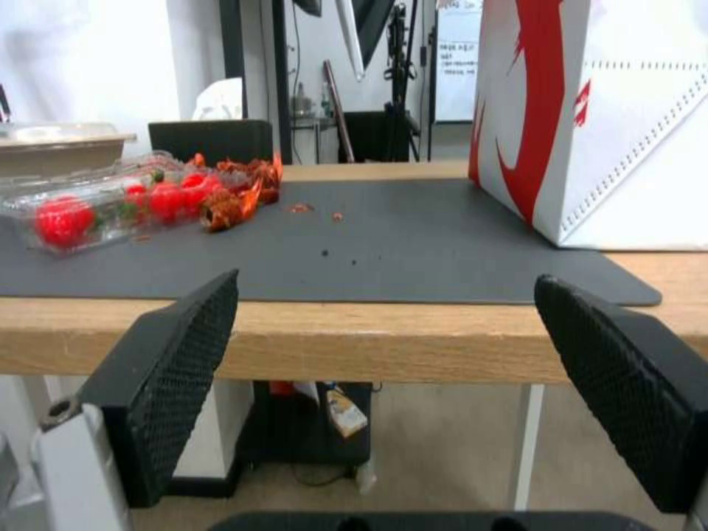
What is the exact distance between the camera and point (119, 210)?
31.6cm

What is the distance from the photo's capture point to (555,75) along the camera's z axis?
267 mm

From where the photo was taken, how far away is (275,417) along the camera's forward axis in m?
1.250

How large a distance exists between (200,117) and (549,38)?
70.1 cm

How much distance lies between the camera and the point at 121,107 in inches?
30.89

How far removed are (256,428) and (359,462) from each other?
0.364 m

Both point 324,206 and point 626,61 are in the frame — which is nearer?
point 626,61

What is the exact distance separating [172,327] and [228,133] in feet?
2.321

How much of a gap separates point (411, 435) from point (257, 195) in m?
1.055

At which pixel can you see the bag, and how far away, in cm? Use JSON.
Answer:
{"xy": [590, 110], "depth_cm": 24.5}

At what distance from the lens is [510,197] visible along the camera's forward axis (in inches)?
14.02

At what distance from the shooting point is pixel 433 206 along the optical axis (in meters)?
0.414

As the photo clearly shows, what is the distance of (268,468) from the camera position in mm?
1159

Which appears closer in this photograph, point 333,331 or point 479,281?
point 333,331

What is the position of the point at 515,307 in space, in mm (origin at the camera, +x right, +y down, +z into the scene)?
(88, 16, 197)

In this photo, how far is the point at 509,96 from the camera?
0.340 meters

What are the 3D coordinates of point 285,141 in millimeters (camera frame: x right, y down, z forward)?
(-282, -378, 1433)

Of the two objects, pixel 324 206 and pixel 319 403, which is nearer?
pixel 324 206
